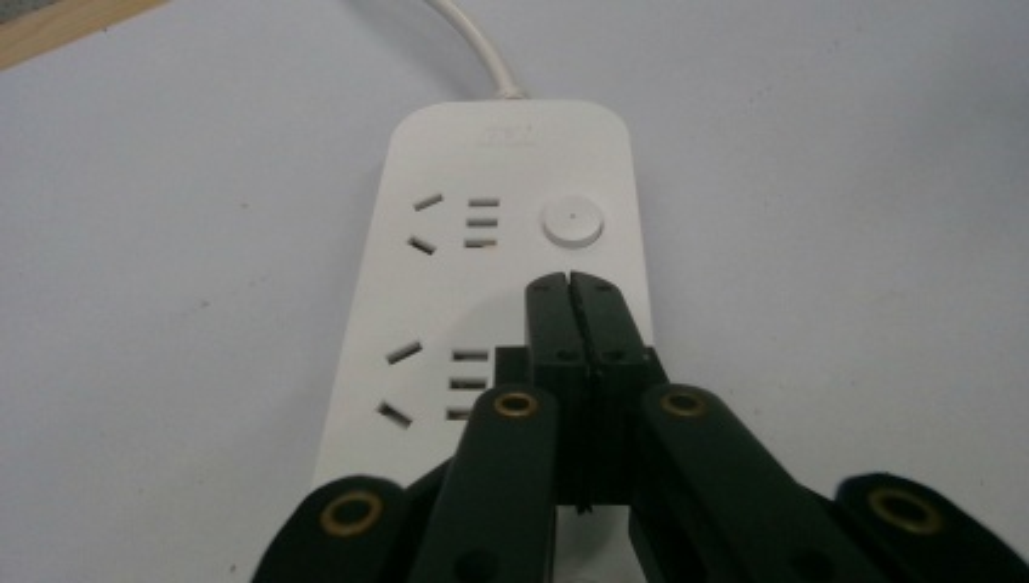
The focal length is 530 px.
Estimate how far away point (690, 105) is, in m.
0.194
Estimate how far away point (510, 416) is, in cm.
7.0
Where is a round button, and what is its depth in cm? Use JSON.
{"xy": [573, 217], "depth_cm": 12.8}
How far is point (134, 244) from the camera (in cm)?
17.3
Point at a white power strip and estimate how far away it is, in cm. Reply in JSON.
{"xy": [506, 207], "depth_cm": 13.3}
